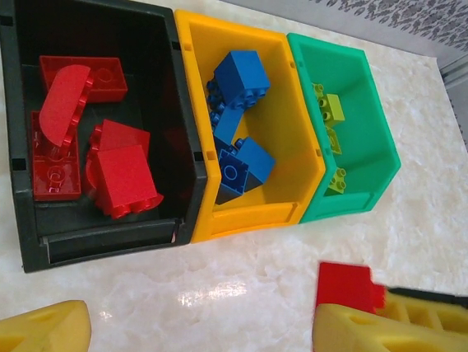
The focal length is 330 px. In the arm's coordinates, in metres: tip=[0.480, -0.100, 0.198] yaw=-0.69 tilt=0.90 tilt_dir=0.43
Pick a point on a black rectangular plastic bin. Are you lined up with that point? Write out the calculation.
Black rectangular plastic bin: pixel (106, 246)
Where the gripper would land if lowered straight down: (87, 313)
Offset right in the image ≈ 0.001 m
Offset up in the image ≈ 0.046 m
Image right, in the arm's axes = (cos(yaw), sin(yaw)) = (cos(-0.69), sin(-0.69)) = (0.771, -0.637)
Image up, in the arm's axes = (-sin(yaw), cos(yaw)) = (0.637, 0.771)
Move = offset right · image right + offset up · image up = 0.001 · (0.771, -0.637) + 0.046 · (0.637, 0.771) = (0.030, 0.035) m
New position = tip + move = (0.480, -0.100) + (0.030, 0.035) = (0.510, -0.065) m
Distance to move = √(0.030² + 0.035²) = 0.046 m
Lined up (within 0.02 m)? 0.046 ≥ 0.02, so no
